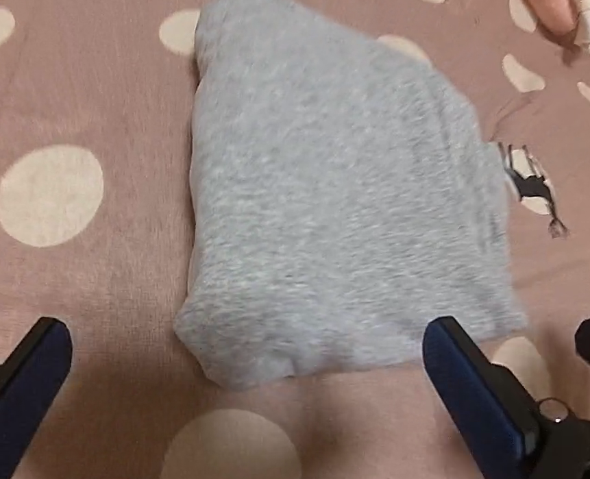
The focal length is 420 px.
> Estimate depth: the spot at 551,10.
A. 0.498 metres
B. 0.828 metres
A
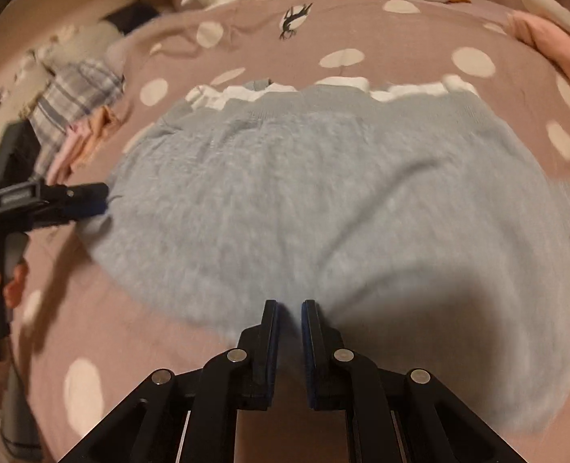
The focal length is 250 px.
> Estimate depth: the spot at 208,263.
A. 0.135 metres
B. 0.262 metres
C. 0.508 metres
D. 0.070 metres
A
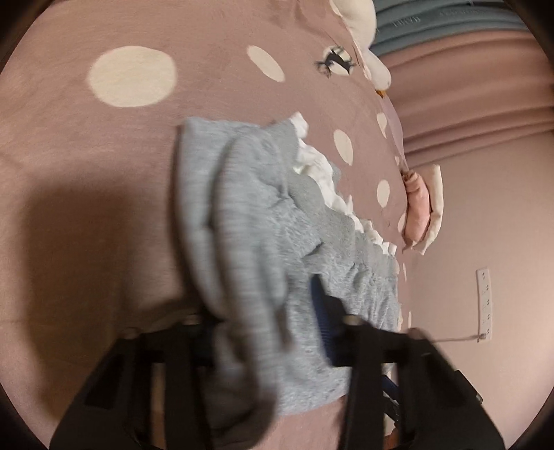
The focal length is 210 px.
> Estimate depth: the spot at 206,66.
A. 0.083 metres
B. 0.148 metres
B
